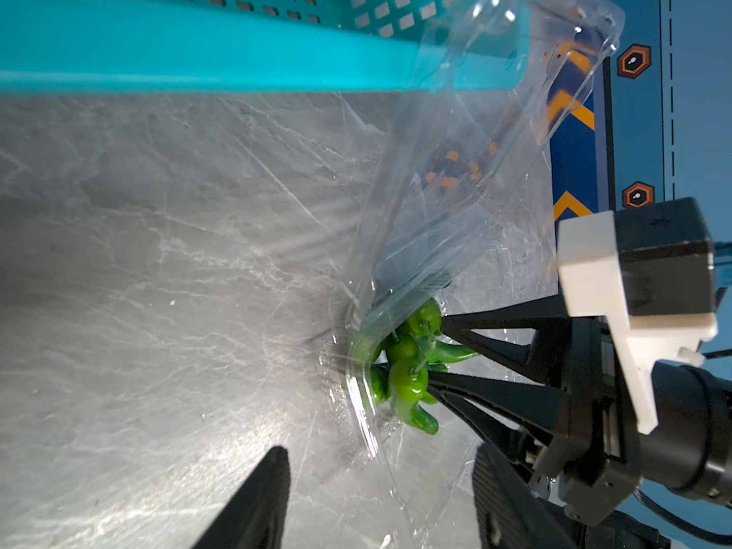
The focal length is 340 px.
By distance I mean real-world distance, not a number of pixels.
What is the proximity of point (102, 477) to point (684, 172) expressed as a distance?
712 mm

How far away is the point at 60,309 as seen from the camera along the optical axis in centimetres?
13.0

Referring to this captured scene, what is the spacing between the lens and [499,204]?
39.6cm

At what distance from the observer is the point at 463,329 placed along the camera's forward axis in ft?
0.766

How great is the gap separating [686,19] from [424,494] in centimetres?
67.5

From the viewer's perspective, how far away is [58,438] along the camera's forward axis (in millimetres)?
130

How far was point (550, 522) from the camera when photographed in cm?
6.6

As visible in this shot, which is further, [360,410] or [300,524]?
[360,410]

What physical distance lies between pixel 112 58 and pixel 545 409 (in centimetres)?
20.0

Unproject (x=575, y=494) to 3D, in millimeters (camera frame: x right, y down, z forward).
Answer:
(108, 106, 171)

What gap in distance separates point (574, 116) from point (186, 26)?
671 mm

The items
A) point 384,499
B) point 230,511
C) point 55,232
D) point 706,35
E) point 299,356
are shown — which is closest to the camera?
point 230,511

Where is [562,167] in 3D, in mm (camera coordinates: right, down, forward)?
(356, -183, 598)

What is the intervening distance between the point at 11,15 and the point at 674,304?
18.8cm

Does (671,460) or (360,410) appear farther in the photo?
(360,410)

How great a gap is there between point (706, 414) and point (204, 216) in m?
0.261

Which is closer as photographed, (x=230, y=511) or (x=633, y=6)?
(x=230, y=511)

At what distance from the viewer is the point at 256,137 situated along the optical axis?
0.181 meters

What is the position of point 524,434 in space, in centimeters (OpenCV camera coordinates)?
(9.5, 8.9, 20.0)

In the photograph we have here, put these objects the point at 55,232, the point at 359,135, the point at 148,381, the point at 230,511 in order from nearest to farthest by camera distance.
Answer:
the point at 230,511 → the point at 55,232 → the point at 148,381 → the point at 359,135

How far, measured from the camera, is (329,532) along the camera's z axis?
0.716ft

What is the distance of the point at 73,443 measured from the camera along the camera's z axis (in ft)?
0.436

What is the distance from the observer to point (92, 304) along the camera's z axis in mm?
136
